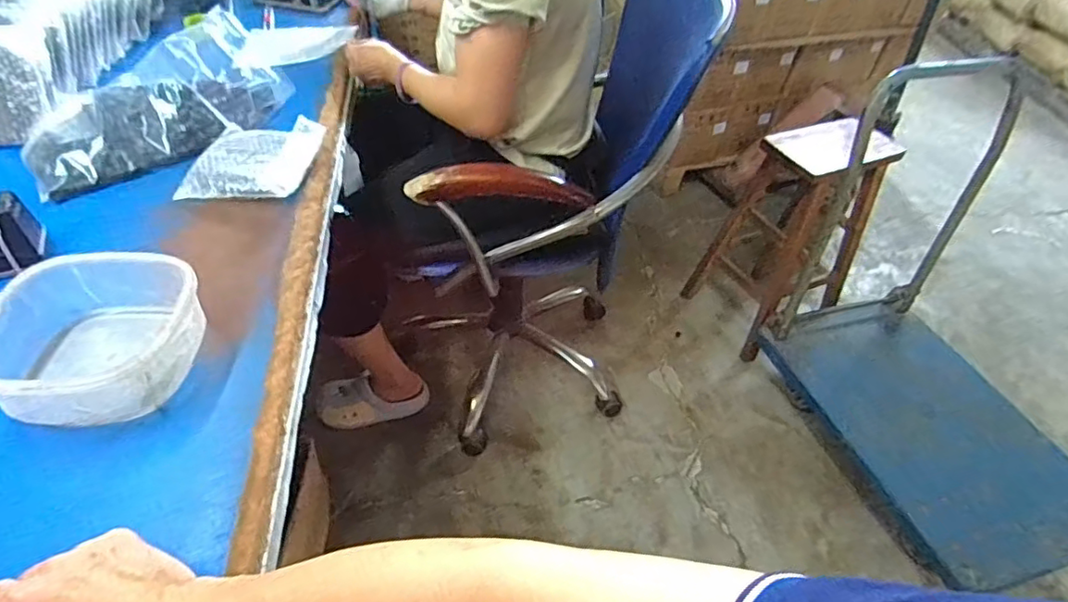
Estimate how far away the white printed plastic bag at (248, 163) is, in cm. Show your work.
Opposite edges: (172, 198), (325, 128)
Real size: about 22.8 cm
Apparent size = sqrt((325 - 172)^2 + (198 - 128)^2) = 168 px
Focal length: about 580 px
Depth = focal length * real size / apparent size = 580 * 22.8 / 168 = 78.7 cm
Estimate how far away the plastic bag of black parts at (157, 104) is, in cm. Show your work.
Opposite edges: (42, 202), (272, 68)
Real size: about 37.1 cm
Apparent size = sqrt((272 - 42)^2 + (202 - 68)^2) = 266 px
Depth = focal length * real size / apparent size = 580 * 37.1 / 266 = 80.9 cm
